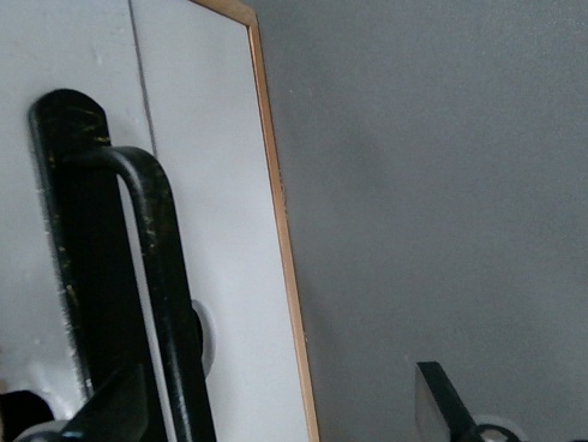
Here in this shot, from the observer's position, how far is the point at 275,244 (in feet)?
0.964

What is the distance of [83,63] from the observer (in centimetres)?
16.7

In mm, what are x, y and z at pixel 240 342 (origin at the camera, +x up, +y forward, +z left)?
(-64, 246, 28)

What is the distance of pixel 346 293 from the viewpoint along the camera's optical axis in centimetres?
29.9

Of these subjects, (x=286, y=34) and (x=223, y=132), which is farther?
(x=286, y=34)

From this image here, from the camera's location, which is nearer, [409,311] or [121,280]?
[121,280]

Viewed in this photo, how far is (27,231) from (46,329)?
1.23 inches

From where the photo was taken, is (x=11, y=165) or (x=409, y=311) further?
(x=409, y=311)

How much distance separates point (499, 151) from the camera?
0.250 metres

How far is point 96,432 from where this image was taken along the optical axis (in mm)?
121

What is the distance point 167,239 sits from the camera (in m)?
0.152

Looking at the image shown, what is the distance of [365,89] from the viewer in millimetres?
274

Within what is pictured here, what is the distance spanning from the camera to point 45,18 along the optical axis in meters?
0.154

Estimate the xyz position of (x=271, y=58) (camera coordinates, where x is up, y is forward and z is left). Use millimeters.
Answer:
(103, 295, 14)

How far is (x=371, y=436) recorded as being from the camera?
1.009ft

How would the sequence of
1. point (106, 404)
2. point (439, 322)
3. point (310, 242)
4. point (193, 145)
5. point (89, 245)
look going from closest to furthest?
1. point (106, 404)
2. point (89, 245)
3. point (193, 145)
4. point (439, 322)
5. point (310, 242)

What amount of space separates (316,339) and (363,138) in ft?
0.445

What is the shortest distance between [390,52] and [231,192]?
0.122m

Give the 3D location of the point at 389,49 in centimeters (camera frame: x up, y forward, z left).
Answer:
(9.8, 26.5, -5.5)

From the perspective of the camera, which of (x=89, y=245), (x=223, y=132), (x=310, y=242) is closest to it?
(x=89, y=245)

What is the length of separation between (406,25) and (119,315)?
211 mm

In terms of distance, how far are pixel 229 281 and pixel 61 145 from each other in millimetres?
112

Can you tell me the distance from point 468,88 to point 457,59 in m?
0.017
